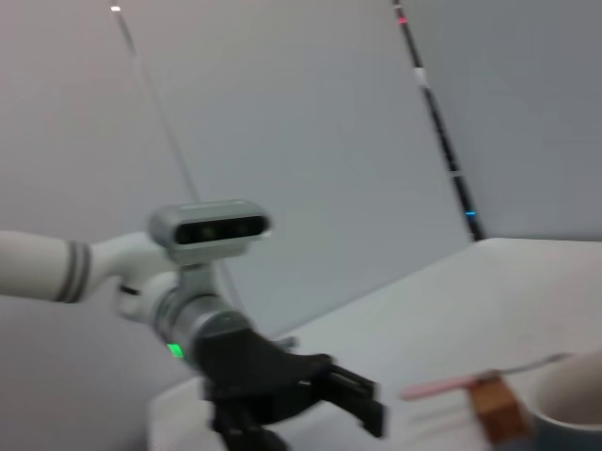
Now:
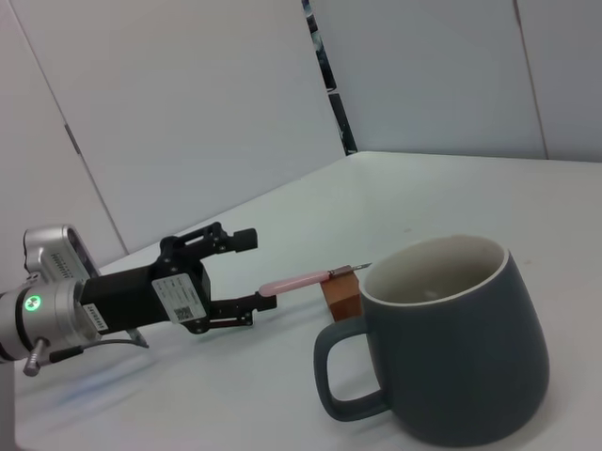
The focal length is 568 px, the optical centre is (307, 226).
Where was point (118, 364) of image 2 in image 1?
out of view
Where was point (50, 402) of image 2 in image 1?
out of view
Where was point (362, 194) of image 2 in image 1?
[499, 284]
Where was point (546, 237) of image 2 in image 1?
out of view
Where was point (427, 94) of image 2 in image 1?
[566, 178]
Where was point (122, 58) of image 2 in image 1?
[257, 157]
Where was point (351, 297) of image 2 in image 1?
[505, 407]
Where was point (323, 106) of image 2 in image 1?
[449, 193]
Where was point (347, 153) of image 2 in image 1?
[475, 239]
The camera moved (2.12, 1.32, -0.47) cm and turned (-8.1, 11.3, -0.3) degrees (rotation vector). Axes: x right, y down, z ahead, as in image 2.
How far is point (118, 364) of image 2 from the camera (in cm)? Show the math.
Same point in image 1: out of view, so can't triangulate
Depth by eye ≈ 53.0 cm
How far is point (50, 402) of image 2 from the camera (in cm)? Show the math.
Same point in image 1: out of view, so can't triangulate
Depth by eye ≈ 50.1 cm
